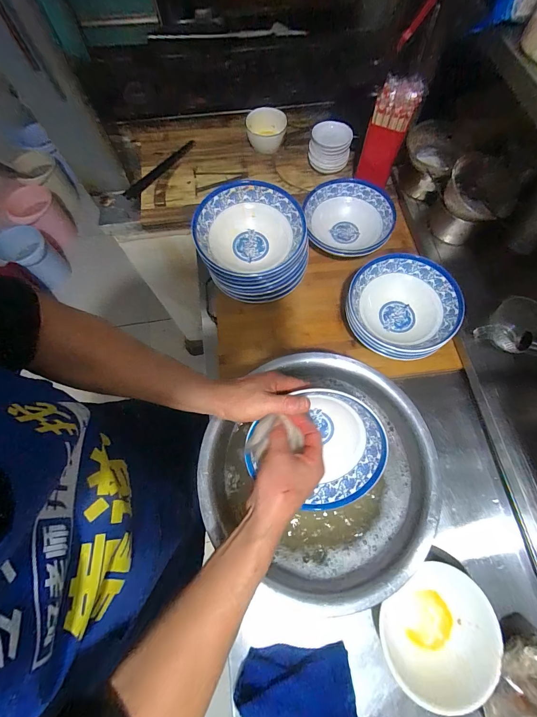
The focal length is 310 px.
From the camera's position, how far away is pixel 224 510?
505 millimetres

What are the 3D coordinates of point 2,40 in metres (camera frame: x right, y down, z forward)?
(-0.449, -0.543, 0.536)

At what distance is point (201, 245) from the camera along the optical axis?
1.783ft

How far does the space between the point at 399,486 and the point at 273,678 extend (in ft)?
1.065

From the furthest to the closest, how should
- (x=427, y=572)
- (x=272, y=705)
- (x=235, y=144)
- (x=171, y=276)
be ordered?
1. (x=171, y=276)
2. (x=235, y=144)
3. (x=427, y=572)
4. (x=272, y=705)

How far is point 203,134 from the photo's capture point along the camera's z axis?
805 millimetres

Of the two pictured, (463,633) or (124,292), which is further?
(124,292)

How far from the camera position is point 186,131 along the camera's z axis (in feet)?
2.652

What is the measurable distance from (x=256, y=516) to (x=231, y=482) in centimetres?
16.9

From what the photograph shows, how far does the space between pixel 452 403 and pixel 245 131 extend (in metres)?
0.813

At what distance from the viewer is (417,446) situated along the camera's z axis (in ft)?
1.580

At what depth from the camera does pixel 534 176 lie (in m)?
0.573

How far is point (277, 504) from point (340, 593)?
0.185 meters

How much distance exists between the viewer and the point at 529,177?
579 millimetres

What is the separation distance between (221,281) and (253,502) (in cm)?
36.9

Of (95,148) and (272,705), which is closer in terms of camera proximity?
(272,705)

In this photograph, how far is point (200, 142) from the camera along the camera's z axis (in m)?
0.803

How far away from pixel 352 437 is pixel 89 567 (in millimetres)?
500

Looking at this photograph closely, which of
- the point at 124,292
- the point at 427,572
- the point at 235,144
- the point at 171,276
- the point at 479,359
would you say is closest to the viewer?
the point at 427,572

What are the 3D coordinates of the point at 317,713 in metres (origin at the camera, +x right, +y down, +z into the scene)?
(0.069, 0.481, 0.447)

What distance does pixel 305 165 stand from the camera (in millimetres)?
759

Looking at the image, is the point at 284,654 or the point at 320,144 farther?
the point at 320,144

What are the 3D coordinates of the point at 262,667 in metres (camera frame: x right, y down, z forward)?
(-0.006, 0.449, 0.483)
